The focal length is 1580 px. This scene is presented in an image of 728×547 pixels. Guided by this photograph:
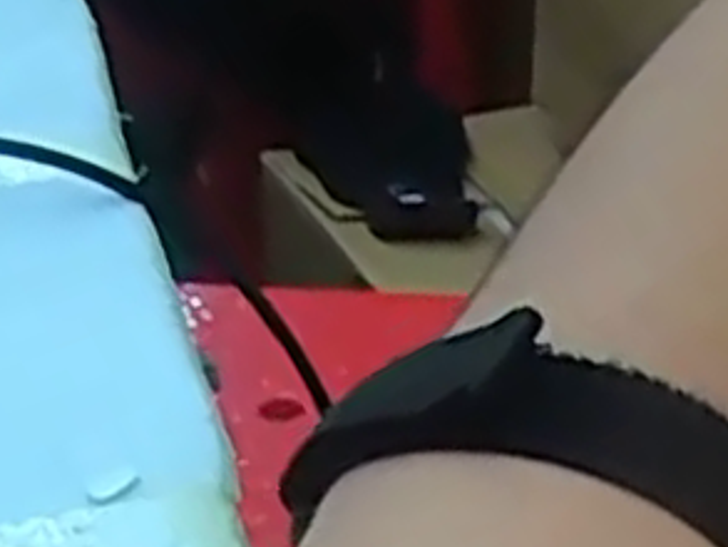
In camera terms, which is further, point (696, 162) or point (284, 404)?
point (284, 404)

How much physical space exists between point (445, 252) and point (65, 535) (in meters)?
1.156

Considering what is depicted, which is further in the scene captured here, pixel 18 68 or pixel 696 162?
pixel 18 68

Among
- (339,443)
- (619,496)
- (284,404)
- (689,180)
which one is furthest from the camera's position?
(284,404)

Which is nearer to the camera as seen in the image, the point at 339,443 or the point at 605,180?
the point at 339,443

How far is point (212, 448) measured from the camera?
46.1 centimetres

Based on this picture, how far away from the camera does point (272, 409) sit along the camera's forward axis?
881 mm

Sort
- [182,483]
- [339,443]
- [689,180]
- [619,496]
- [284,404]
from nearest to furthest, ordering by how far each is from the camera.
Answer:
[619,496] < [339,443] < [689,180] < [182,483] < [284,404]

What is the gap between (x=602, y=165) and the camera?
303 millimetres

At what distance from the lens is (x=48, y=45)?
0.800 meters

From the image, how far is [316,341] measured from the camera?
964 mm

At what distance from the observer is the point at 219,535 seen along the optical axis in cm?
42.8

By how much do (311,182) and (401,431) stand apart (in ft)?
4.497

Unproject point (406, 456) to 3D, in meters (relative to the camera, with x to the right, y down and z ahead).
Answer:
(0.006, 0.025, 0.216)

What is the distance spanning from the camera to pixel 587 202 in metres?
0.297

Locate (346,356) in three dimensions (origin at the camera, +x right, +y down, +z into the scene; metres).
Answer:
(-0.011, 0.051, 0.968)

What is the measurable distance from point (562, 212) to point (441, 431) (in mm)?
96

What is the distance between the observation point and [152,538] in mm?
424

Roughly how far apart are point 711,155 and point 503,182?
1.392 meters

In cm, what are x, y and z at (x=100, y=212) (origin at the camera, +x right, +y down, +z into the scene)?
(-10.2, -2.3, 60.4)

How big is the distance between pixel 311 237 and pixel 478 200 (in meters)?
0.182

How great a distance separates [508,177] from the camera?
1695 mm

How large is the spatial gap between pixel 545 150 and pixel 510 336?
1536 mm
